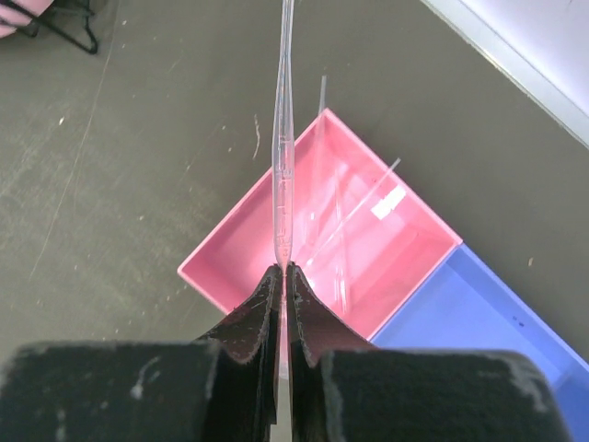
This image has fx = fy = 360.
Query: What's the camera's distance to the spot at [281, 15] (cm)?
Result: 33.5 cm
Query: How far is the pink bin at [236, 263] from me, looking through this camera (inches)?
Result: 13.5 in
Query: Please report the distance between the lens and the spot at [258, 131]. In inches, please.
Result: 13.4 in
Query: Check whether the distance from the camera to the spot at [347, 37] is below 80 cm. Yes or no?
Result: Yes
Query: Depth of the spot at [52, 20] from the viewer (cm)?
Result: 32.1 cm
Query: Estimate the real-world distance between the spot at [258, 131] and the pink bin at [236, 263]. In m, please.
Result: 0.127 m
